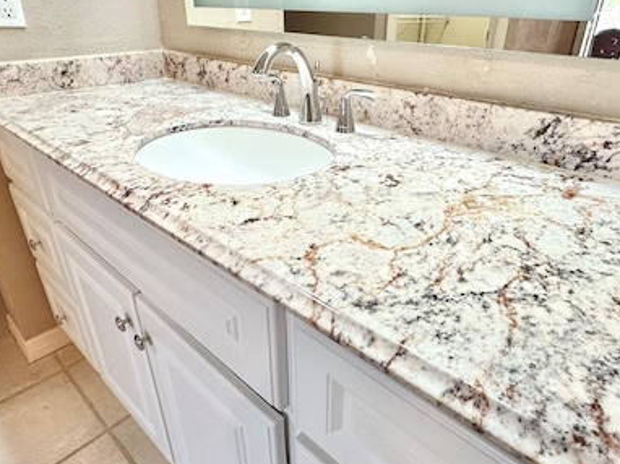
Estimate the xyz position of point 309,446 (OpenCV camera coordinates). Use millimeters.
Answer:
(1, 255, 531)

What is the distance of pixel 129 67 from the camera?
132 centimetres

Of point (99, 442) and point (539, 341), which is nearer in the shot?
point (539, 341)

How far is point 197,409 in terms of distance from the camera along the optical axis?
749 millimetres

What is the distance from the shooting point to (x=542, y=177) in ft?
2.09

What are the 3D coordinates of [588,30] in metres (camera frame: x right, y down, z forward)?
(0.41, -0.30, 0.59)

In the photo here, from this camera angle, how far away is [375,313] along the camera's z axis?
1.22 feet

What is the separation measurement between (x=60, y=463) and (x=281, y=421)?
0.95 metres

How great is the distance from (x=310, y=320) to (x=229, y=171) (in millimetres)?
651

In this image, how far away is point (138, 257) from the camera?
0.70 meters

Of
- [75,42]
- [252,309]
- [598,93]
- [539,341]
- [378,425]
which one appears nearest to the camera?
[539,341]

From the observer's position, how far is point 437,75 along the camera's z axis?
30.8 inches

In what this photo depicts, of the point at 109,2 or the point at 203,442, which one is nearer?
the point at 203,442

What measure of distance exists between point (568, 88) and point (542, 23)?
111mm

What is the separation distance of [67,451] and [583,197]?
53.5 inches

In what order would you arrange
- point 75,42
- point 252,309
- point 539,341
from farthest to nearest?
1. point 75,42
2. point 252,309
3. point 539,341

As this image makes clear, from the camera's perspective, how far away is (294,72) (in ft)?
3.37

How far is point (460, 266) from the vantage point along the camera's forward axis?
433 mm

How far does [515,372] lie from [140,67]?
4.55 feet

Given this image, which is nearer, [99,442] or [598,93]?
[598,93]

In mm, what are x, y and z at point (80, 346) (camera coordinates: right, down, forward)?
(-676, 331, 1316)

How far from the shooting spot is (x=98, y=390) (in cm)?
139

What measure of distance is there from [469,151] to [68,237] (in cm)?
85
